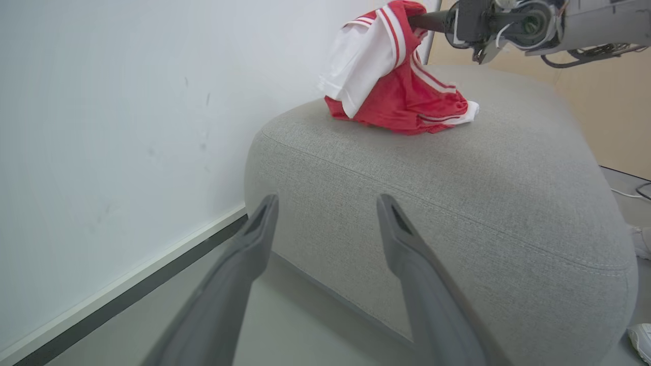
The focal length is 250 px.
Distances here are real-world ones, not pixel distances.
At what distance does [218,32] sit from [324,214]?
0.378 meters

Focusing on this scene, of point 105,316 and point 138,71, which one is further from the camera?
point 105,316

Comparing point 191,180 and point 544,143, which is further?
point 191,180

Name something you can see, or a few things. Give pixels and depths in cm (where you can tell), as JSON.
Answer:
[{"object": "dark baseboard", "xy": [132, 290], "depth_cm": 45.8}, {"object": "cable", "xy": [637, 189]}, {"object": "seat", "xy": [457, 193], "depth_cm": 29.0}, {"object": "white wall", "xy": [126, 101], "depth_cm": 35.6}]

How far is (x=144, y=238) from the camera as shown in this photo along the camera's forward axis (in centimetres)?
45.3

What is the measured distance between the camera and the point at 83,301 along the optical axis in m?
0.397

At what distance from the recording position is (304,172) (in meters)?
0.361

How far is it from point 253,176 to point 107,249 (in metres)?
0.280

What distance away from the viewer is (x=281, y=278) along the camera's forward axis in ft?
1.783

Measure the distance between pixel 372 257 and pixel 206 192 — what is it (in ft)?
1.279

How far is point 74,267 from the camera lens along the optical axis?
0.371 metres

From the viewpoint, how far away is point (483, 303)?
27.1 cm

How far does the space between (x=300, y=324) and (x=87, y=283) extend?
1.235 ft

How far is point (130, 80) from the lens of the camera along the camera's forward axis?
34.9 cm

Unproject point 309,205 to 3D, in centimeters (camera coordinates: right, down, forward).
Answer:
(-2.6, 1.6, 36.6)

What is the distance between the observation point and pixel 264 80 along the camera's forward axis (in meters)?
0.549

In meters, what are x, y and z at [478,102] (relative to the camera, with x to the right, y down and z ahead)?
(0.303, -0.185, 0.487)

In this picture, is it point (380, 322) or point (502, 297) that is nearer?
point (502, 297)
